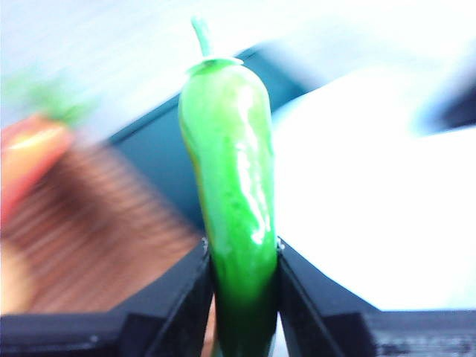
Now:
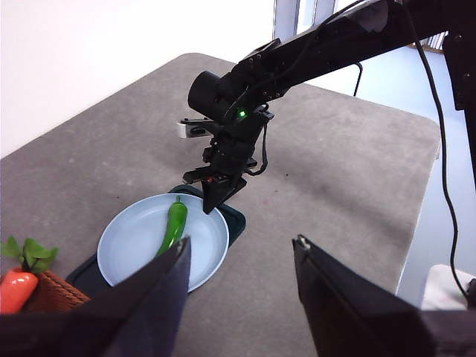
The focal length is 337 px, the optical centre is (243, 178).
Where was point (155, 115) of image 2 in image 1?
out of view
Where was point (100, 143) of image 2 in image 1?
out of view
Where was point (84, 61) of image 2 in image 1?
out of view
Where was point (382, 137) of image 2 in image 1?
out of view
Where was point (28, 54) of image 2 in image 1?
out of view
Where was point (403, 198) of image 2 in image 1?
out of view
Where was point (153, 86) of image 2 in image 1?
out of view
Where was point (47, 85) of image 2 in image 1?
out of view
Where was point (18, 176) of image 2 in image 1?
out of view
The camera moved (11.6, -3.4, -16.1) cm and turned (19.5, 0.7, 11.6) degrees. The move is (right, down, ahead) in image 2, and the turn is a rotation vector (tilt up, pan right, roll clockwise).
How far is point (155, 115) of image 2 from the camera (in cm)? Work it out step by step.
Same point in image 1: out of view, so can't triangulate
Estimated depth ≈ 83.5 cm
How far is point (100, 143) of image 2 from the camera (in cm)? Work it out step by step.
Same point in image 1: out of view, so can't triangulate
Estimated depth ≈ 75.3 cm
